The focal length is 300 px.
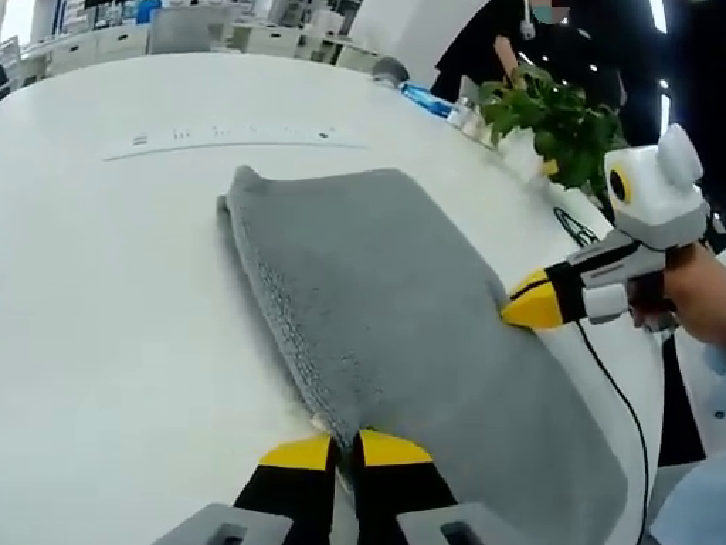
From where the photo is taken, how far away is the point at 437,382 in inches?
5.36

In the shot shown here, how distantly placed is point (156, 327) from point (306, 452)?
0.094m

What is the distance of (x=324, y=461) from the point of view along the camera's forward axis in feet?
0.264

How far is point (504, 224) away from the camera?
0.352 metres

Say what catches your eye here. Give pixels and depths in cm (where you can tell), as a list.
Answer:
- grey towel (399, 308): 15.8 cm
- white table (73, 322)
- potted plant (553, 117): 45.6 cm

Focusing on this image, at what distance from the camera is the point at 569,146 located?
18.00 inches

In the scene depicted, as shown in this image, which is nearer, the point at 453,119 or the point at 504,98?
the point at 504,98

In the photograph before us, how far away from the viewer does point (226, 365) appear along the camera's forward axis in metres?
0.121

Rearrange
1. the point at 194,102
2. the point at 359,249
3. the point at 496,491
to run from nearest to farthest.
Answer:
the point at 496,491
the point at 359,249
the point at 194,102

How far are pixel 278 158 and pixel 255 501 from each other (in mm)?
264

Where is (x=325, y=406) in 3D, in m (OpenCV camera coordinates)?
(-0.015, 0.053, 0.111)

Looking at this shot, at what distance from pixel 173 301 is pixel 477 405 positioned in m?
0.164

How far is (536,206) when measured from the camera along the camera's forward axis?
50.4 cm

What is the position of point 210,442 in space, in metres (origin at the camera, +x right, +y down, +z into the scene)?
(-0.062, 0.067, 0.096)

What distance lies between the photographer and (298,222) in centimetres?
17.5

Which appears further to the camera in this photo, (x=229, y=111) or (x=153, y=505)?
(x=229, y=111)

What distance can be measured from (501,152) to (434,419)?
0.713 metres

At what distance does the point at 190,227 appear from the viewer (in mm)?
166
